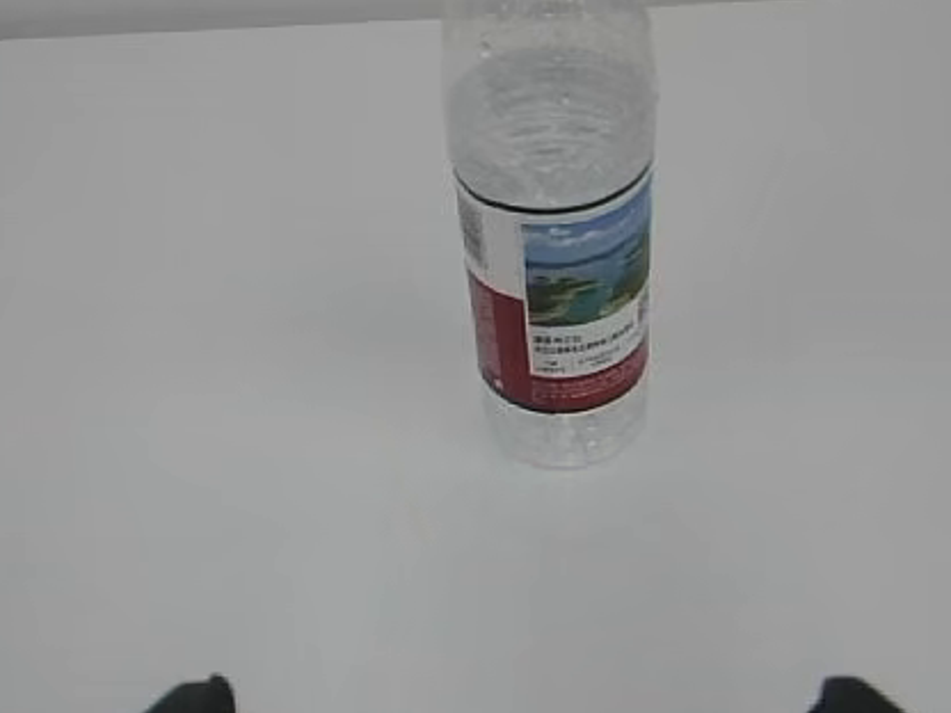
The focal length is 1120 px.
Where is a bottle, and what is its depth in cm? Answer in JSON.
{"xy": [547, 55], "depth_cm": 30.5}
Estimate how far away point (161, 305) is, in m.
0.492
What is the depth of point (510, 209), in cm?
33.1
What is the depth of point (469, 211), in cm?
34.4
